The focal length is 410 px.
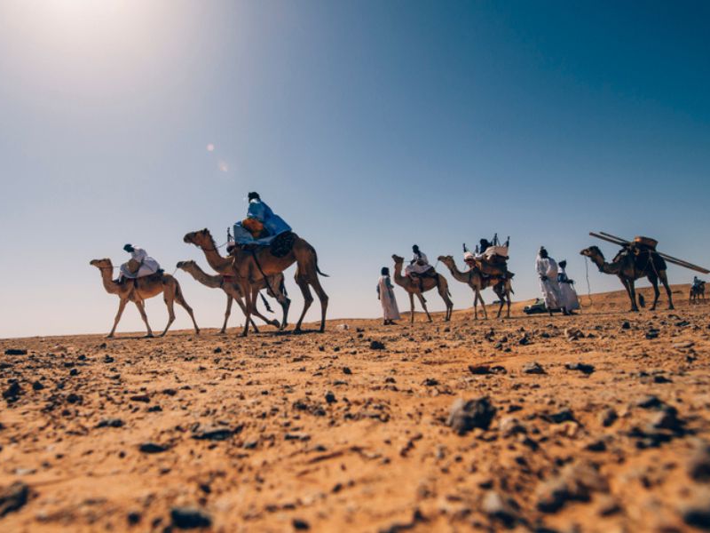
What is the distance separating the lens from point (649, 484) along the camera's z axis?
1.94m

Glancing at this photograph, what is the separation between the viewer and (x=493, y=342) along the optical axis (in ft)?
25.2

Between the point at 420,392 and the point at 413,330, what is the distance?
7.89 m

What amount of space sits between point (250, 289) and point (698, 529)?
12.6 meters

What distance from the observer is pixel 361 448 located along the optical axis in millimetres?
2601

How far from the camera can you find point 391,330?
12948mm

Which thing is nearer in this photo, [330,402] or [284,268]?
[330,402]

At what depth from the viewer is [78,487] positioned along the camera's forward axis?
1.98m

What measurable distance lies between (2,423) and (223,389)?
6.24ft

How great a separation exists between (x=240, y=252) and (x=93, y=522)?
1170 cm

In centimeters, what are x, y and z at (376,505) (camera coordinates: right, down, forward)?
(8, 111, 194)

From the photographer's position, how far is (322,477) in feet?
7.34

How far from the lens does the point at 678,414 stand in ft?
9.01

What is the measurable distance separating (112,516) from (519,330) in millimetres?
9610

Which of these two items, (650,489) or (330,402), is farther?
(330,402)

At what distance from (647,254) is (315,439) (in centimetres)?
2011

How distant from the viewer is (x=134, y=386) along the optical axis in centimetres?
425

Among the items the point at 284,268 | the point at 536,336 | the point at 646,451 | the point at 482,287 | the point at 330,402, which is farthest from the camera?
the point at 482,287

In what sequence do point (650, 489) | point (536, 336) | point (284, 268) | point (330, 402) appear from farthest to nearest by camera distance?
point (284, 268)
point (536, 336)
point (330, 402)
point (650, 489)

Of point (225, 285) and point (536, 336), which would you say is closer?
point (536, 336)

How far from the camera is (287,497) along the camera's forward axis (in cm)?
201

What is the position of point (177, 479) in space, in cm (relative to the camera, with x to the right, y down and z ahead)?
(-99, 119, 215)

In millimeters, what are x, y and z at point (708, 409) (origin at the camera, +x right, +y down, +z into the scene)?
(2015, 837, 2810)
